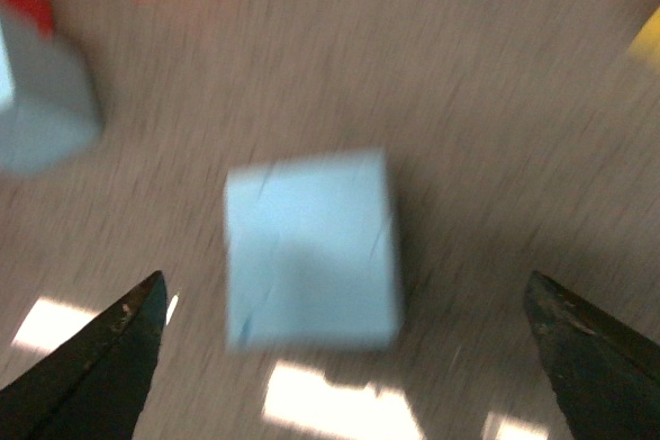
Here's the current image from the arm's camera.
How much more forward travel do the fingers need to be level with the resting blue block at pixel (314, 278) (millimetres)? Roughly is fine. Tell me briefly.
The resting blue block at pixel (314, 278) is 24 millimeters ahead.

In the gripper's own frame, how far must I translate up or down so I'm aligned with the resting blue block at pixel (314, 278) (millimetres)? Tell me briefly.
Move the gripper 20 millimeters down.

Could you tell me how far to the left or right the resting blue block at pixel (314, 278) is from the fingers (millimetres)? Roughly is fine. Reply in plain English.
4 millimeters to the left to line up with the resting blue block at pixel (314, 278).

